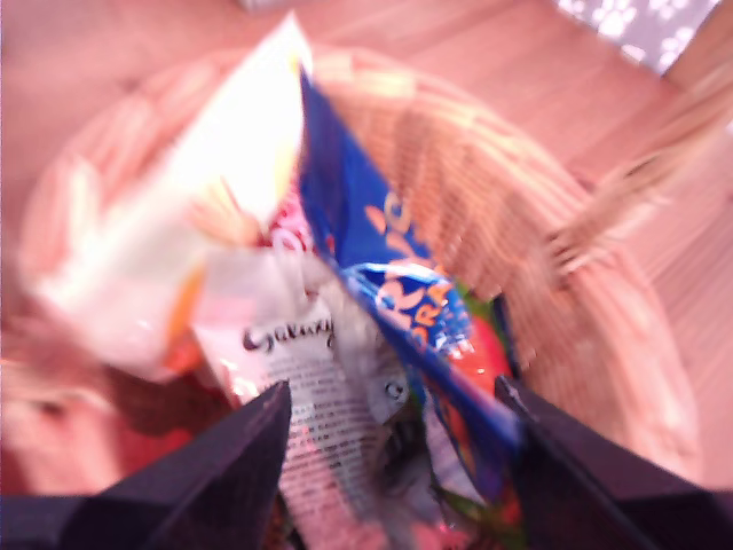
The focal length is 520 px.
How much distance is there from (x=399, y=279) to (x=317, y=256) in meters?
0.029

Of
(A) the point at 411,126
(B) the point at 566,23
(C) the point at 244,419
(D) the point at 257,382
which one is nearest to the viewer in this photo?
(C) the point at 244,419

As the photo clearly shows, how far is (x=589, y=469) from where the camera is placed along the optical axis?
85mm

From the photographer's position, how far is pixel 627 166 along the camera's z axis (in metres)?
0.147

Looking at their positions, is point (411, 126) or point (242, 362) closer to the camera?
point (242, 362)

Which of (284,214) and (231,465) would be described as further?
(284,214)

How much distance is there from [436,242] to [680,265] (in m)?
0.189

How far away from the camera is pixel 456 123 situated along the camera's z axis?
185 millimetres

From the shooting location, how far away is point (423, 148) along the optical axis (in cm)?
19.8

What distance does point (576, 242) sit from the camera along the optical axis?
0.163 m

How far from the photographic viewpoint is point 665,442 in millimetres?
130

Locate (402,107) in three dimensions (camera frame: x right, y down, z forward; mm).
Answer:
(10, -63, 188)

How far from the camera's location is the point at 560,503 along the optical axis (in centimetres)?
9.5

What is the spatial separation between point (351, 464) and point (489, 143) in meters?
0.117

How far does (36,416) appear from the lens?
11.7cm

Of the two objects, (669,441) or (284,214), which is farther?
(284,214)

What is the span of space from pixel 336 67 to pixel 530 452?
0.465ft

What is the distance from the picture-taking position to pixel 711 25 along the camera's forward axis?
0.383 metres

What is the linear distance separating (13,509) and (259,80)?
0.451 ft

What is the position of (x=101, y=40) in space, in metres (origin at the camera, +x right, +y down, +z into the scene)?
(-0.185, -0.163, 0.352)

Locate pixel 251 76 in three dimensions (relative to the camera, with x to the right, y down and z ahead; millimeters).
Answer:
(-38, -64, 162)

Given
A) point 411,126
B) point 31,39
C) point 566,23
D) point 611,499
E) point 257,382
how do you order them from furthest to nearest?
point 566,23 → point 31,39 → point 411,126 → point 257,382 → point 611,499

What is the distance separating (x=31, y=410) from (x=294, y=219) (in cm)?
8.9
